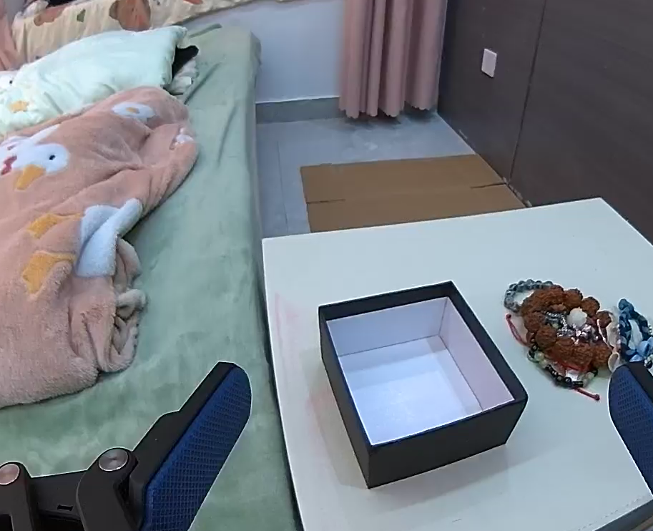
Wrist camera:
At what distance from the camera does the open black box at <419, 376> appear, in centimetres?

32.4 centimetres.

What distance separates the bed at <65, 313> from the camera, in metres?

0.322 metres.

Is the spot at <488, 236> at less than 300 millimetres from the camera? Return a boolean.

False

